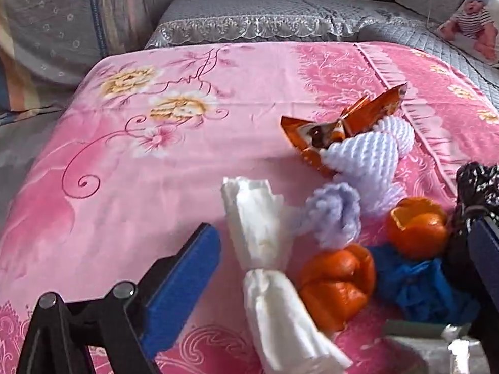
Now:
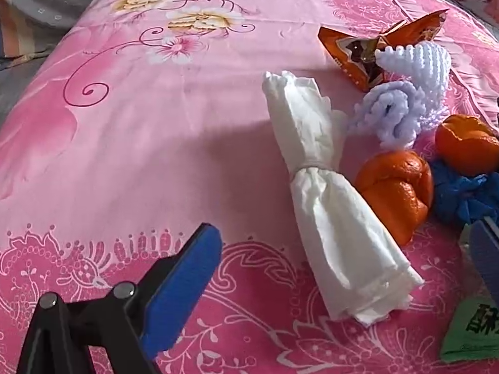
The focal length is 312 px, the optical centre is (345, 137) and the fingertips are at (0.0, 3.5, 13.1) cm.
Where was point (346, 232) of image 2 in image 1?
[280, 327]
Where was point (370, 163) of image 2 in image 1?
[309, 263]
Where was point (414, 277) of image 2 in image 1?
[342, 361]
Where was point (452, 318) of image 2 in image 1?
out of view
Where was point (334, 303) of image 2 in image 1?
out of view
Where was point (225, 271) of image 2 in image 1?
[195, 347]
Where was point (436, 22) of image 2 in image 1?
[395, 97]
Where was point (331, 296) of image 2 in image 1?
out of view
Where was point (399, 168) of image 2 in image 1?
[329, 270]
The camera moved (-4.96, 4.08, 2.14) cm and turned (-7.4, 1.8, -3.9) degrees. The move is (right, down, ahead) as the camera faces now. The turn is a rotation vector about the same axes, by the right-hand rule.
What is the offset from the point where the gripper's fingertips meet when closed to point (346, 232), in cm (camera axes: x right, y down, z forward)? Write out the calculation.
In image 1: (280, 327)
Lens distortion: too large to triangulate
Estimated depth ≈ 14.3 cm
Right of the camera ≈ 0.0 cm
Down from the camera ≈ 4.5 cm
Offset = (right, down, depth) − fingertips = (0.0, 4.5, 14.3) − (0.0, 3.5, 13.1) = (0.0, 1.0, 1.2) cm
Between the fingers? maybe
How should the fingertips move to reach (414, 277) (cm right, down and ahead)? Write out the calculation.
In image 1: (342, 361)
Lens distortion: too large to triangulate
Estimated depth ≈ 14.1 cm
Right of the camera ≈ 3.5 cm
Down from the camera ≈ 6.9 cm
Offset = (right, down, depth) − fingertips = (3.5, 6.9, 14.1) − (0.0, 3.5, 13.1) = (3.5, 3.4, 1.0) cm
Between the fingers? no
